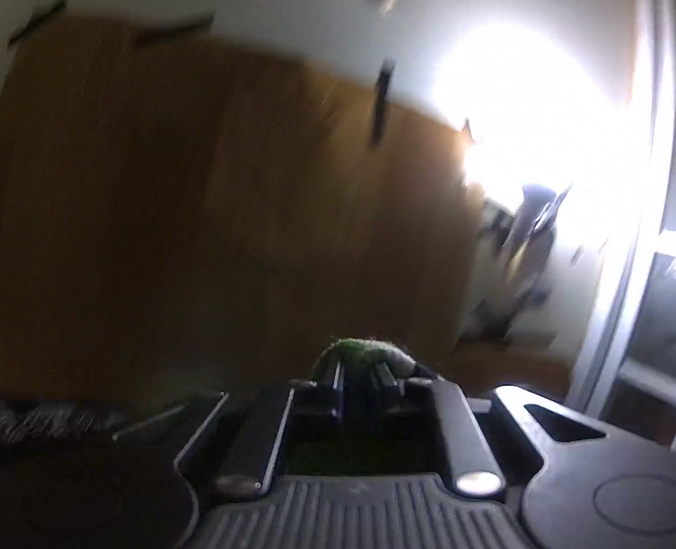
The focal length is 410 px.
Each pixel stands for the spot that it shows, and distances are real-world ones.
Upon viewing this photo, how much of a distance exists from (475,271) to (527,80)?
1.232ft

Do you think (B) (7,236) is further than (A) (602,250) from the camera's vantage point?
No

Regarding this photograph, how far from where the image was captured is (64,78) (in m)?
0.452

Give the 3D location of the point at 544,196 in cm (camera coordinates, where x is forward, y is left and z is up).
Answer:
(68.5, -38.7, 14.6)

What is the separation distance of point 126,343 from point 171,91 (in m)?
0.365

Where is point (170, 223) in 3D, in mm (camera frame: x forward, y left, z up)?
(529, 232, 69)

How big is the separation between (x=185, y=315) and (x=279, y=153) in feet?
0.868

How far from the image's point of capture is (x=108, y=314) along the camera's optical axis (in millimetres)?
517

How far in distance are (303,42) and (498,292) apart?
0.527 m

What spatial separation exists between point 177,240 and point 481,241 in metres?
0.483

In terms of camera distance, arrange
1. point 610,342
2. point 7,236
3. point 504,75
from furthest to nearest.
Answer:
point 610,342, point 504,75, point 7,236

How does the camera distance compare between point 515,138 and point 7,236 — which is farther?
point 515,138

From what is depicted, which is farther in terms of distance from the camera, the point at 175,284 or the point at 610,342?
the point at 610,342

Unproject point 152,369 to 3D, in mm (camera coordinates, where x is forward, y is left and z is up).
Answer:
(542, 271, -138)

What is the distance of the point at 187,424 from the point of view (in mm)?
79

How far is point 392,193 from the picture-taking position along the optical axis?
607 millimetres

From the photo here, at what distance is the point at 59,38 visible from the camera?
0.436 m

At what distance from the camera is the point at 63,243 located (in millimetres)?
487

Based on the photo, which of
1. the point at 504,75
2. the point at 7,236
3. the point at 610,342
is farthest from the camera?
the point at 610,342

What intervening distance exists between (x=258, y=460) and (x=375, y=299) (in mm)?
557

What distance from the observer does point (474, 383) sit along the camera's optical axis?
0.680 m

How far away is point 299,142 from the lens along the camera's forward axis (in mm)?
560

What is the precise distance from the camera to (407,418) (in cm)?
9.6
